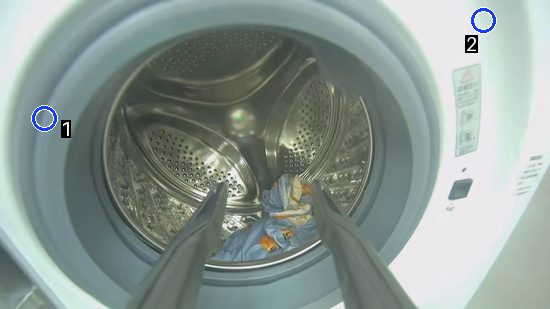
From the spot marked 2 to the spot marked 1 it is 290 millimeters.
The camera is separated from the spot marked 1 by 113 millimeters.
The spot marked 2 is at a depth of 139 millimeters.
